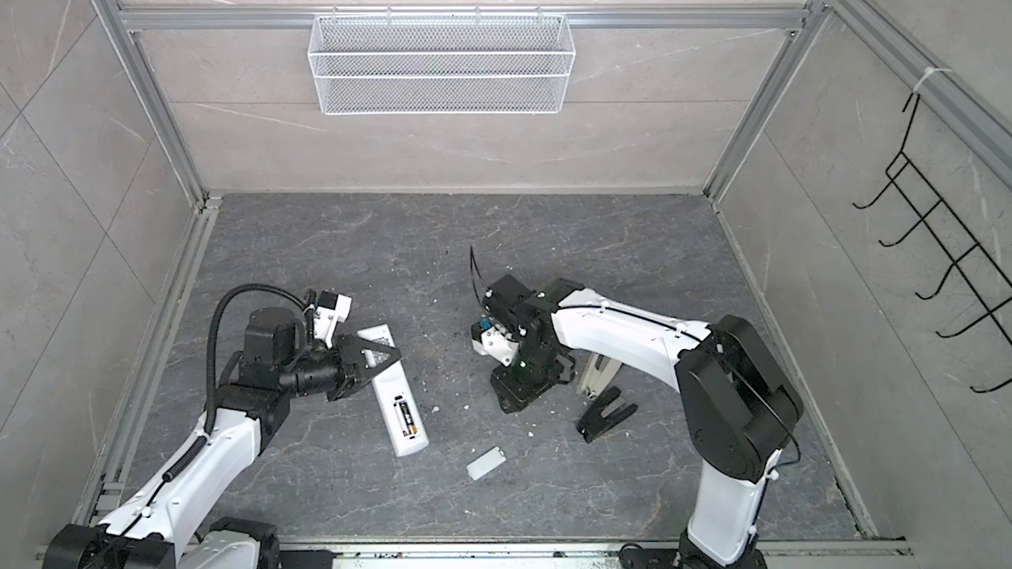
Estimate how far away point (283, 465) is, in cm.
85.3
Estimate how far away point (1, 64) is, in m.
0.706
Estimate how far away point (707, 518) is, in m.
0.617
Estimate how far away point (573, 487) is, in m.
0.831
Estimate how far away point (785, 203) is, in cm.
104.4
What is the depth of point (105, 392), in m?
0.939
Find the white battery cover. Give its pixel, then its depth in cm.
(483, 464), 85.2 cm
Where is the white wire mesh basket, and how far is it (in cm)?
(409, 73), 95.2 cm
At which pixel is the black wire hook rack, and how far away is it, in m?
(1004, 310), 0.645 m
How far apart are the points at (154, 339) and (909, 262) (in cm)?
126.2
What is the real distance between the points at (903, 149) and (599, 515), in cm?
68.9
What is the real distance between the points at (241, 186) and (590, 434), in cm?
90.5
